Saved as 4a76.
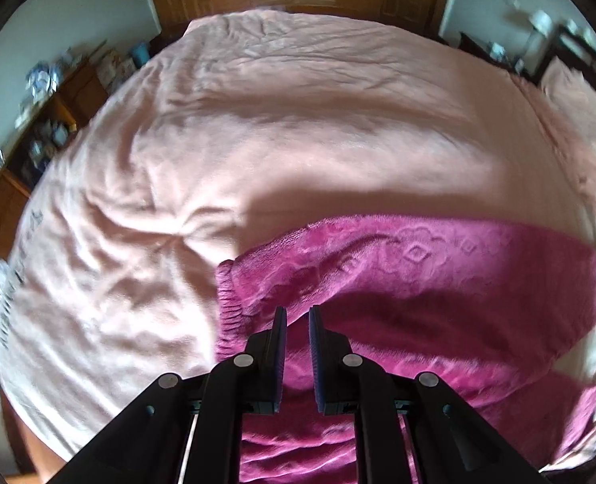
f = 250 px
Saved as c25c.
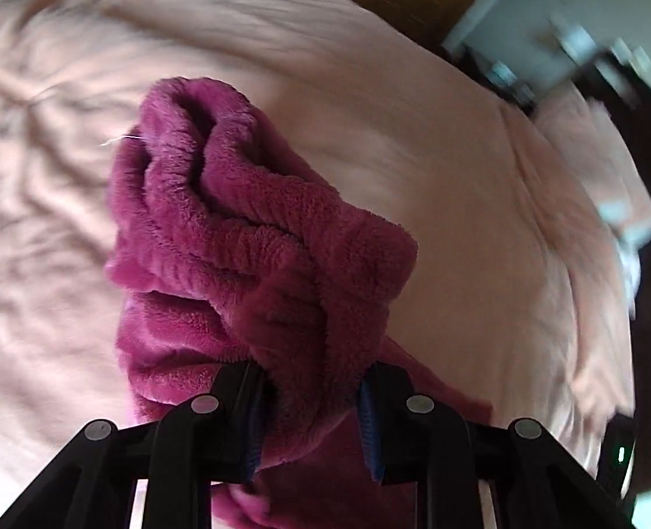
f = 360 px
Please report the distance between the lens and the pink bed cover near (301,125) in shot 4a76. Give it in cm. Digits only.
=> 32.0
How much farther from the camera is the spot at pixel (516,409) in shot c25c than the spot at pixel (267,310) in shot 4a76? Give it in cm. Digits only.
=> 29.7
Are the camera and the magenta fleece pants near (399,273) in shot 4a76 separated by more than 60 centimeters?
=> no
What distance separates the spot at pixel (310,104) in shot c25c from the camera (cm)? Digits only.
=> 55.8
